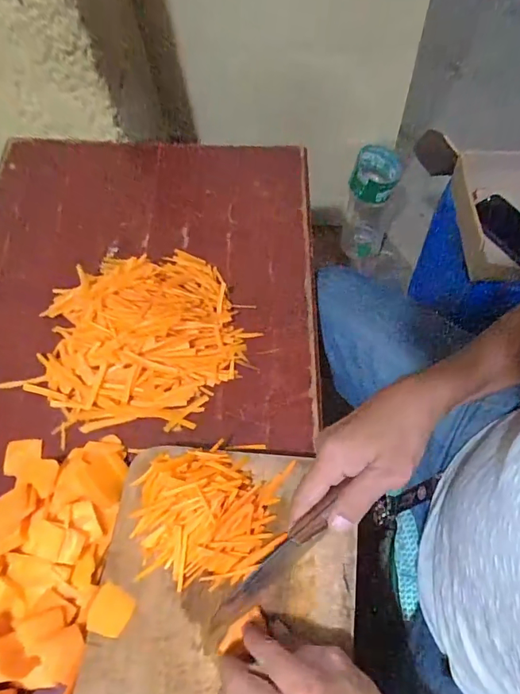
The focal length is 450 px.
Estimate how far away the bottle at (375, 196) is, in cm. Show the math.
Opposite edges: (385, 145), (351, 262)
Actual span ~ 29.6 cm
Apparent span = sqrt((385 - 351)**2 + (262 - 145)**2) = 122 px
Distance = focal length * actual span / apparent span = 450 * 29.6 / 122 = 109.2 cm
